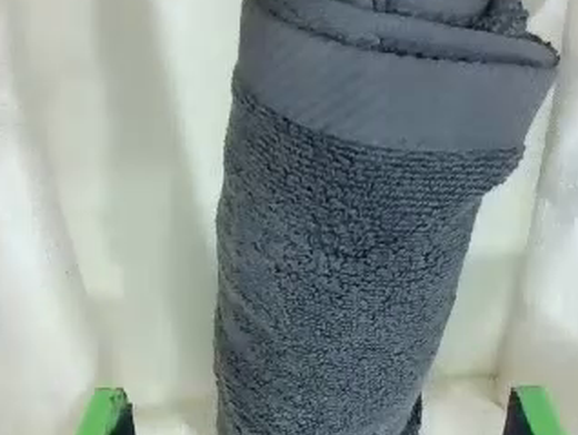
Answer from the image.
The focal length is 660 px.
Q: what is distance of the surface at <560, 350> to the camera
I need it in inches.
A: 9.5 in
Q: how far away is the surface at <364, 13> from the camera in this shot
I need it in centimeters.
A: 12.2 cm
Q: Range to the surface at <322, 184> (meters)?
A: 0.144 m
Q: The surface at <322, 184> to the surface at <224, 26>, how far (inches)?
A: 3.2 in
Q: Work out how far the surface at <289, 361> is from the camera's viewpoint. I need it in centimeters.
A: 17.8 cm
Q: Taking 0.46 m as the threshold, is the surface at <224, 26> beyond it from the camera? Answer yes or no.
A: no
